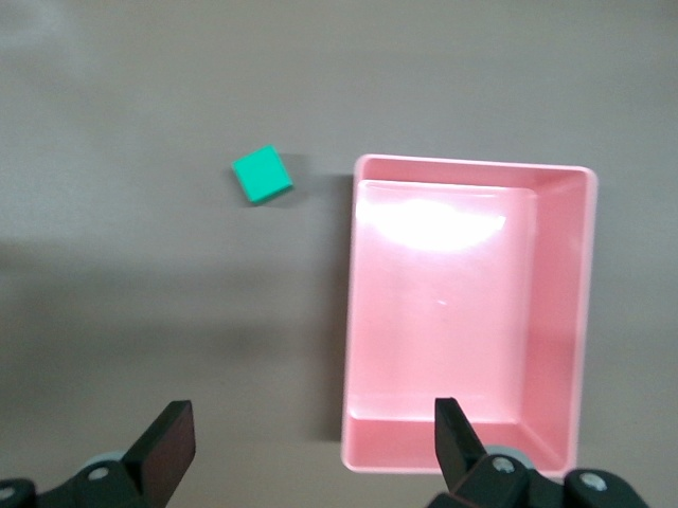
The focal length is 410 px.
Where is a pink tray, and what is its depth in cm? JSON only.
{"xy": [471, 251], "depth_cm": 50.7}
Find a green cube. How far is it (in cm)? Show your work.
Location: (262, 175)
Edge pixels: (251, 153), (272, 196)
Span in pixels = √((272 - 251)² + (196 - 153)²) = 48 px
Actual span ≈ 5.1 cm
Distance = focal length × actual span / span in pixels = 410 × 5.1 / 48 = 43.6 cm
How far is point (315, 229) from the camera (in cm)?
49.8
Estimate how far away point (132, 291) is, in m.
0.49
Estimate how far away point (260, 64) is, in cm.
48.6
